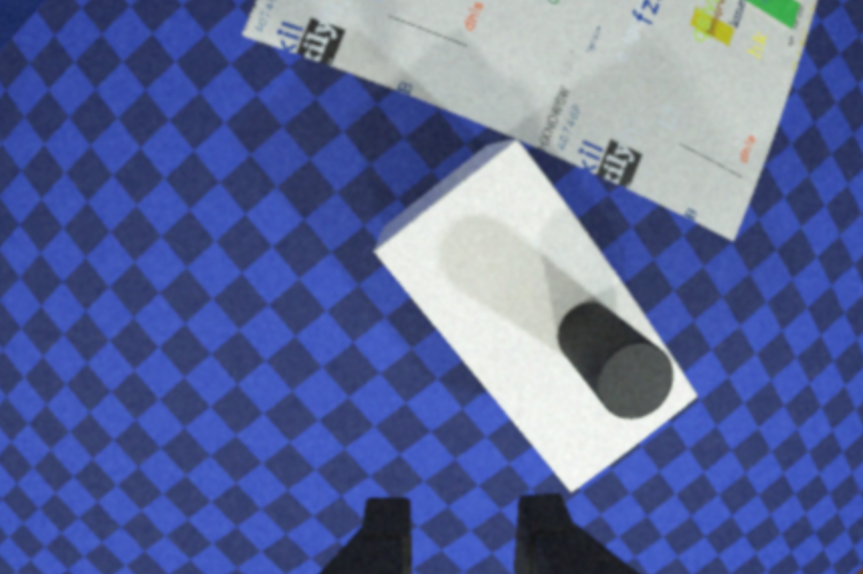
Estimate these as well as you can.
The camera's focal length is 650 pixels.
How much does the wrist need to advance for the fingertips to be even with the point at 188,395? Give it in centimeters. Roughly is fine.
Around 22cm to go.
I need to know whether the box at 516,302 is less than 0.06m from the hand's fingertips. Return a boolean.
False
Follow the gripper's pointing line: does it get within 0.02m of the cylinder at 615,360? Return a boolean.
False
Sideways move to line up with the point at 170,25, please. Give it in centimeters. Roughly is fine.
14cm to the left, roughly.
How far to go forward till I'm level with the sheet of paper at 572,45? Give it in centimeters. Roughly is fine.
Roughly 22cm.
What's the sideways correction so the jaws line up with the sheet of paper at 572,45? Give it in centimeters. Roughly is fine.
It's 7cm to the right.
